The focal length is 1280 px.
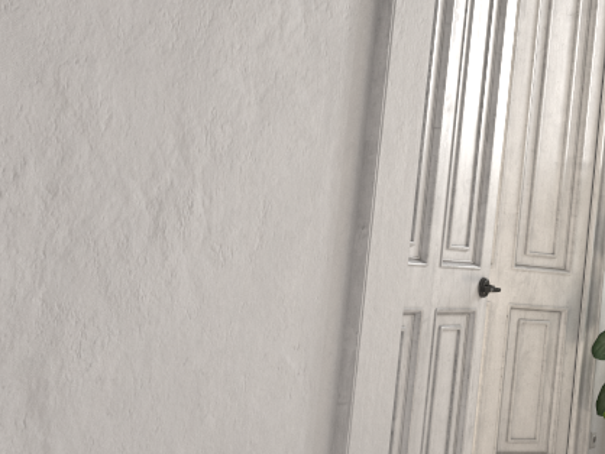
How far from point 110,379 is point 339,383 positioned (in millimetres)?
1200

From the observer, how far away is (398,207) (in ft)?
14.9

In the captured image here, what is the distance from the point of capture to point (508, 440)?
6050 millimetres

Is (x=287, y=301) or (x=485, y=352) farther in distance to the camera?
(x=485, y=352)

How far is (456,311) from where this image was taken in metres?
5.10

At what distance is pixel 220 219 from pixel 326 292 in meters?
0.67

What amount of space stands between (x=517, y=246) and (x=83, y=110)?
332 cm

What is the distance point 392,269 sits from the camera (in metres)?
4.55

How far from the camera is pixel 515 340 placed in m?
6.05

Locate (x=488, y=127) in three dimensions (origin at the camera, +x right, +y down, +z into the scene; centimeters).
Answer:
(74, -40, 523)

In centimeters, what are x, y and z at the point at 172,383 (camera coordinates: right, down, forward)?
(-35, 43, 350)

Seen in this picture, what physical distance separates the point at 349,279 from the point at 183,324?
92 cm

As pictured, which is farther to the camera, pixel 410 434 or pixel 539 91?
pixel 539 91

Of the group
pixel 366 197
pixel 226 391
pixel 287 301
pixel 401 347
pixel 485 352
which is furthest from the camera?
pixel 485 352

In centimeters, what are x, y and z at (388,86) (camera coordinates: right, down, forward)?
(29, -48, 440)

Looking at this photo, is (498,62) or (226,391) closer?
(226,391)

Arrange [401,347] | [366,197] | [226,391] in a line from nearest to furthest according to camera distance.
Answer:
[226,391], [366,197], [401,347]

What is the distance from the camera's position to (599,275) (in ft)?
20.7

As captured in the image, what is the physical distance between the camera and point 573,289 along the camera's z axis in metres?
6.22

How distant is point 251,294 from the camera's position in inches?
149

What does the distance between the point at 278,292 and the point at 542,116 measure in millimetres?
2526

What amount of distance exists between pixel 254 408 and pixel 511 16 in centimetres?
223

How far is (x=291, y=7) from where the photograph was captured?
3827 mm
